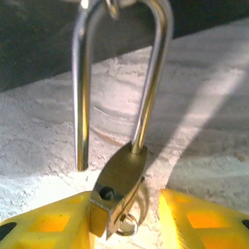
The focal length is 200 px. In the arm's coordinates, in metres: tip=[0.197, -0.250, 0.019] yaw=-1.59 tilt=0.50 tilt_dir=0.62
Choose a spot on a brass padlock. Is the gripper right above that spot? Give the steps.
Brass padlock: at (121, 174)
Where the gripper would land: (127, 201)
Gap right in the picture ≈ 0.002 m
Gap up in the picture ≈ 0.017 m
Picture right, in the arm's axes = (cos(yaw), sin(yaw)) = (cos(-1.59), sin(-1.59)) = (-0.019, -1.000)
Picture up, in the arm's axes = (-sin(yaw), cos(yaw)) = (1.000, -0.019)
Move = gap right · picture right + gap up · picture up = 0.002 · (-0.019, -1.000) + 0.017 · (1.000, -0.019) = (0.017, -0.002) m
New position = tip + move = (0.197, -0.250) + (0.017, -0.002) = (0.214, -0.252) m
Length of the move = √(0.017² + (-0.002)²) = 0.017 m
Lined up (within 0.02 m)? 0.017 < 0.02, so yes
